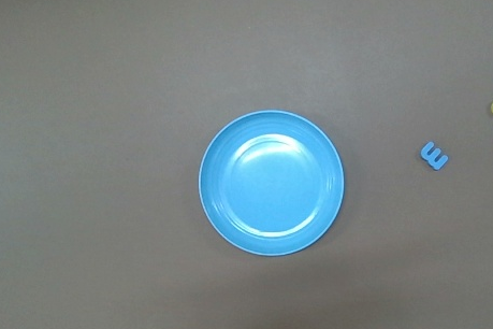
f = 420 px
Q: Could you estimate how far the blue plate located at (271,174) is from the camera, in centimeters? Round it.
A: 58
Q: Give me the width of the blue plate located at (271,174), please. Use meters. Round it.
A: 0.20
